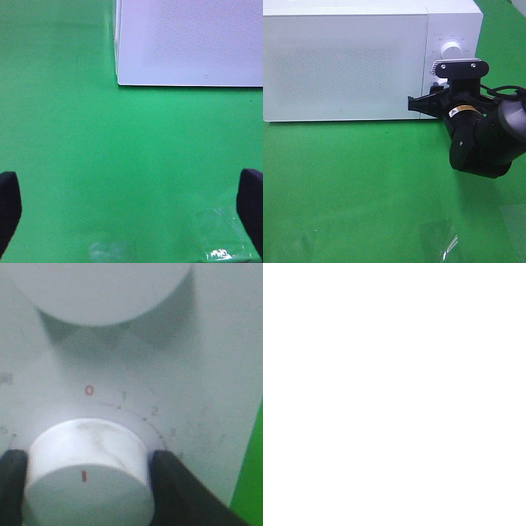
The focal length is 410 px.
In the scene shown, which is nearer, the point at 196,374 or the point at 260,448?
the point at 196,374

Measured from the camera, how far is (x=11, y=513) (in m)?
0.095

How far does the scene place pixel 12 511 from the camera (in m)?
0.096

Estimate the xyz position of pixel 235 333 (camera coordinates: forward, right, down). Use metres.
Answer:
(0.103, 0.025, -0.015)

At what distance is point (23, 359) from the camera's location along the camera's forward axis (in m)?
0.099

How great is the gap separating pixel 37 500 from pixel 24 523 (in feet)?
0.037

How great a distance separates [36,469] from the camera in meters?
0.103

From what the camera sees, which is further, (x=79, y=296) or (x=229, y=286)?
(x=229, y=286)

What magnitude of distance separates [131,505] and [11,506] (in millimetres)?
30

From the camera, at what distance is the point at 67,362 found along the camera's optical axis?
101 millimetres

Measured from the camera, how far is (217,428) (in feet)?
0.392

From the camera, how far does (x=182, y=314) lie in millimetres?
98

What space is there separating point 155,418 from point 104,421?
0.014 metres

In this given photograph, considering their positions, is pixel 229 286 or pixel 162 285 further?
pixel 229 286

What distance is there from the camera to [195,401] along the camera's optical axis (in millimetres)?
113

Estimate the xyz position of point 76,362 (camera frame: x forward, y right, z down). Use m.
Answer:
(0.101, -0.014, -0.008)

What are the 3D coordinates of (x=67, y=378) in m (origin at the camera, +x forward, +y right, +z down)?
(0.103, -0.016, -0.004)

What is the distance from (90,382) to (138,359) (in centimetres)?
1.4

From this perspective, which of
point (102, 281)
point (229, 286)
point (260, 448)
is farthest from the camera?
point (260, 448)

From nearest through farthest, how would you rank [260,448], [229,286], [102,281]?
[102,281] < [229,286] < [260,448]

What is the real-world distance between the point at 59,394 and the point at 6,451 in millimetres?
22

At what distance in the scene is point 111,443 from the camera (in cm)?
10.6

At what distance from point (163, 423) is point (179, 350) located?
2.3 cm
